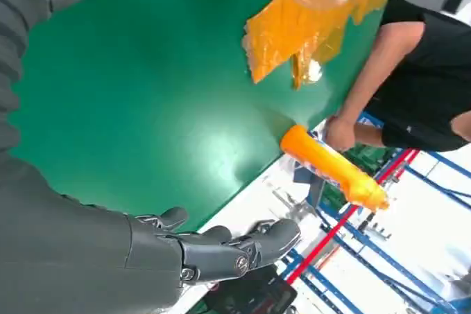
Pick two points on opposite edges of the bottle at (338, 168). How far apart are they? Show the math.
Physical span ≈ 5.4 cm
Edges: (330, 179), (346, 158)
Apparent span = sqrt((346 - 330)^2 + (179 - 158)^2) = 26 px
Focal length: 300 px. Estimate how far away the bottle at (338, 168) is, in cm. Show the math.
Depth = focal length * physical span / apparent span = 300 * 5.4 / 26 = 62.3 cm
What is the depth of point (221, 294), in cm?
153.2
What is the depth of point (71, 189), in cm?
38.0
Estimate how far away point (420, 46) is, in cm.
72.4
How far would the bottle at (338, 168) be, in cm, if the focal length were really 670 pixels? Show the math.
Depth = focal length * physical span / apparent span = 670 * 5.4 / 26 = 139.2 cm
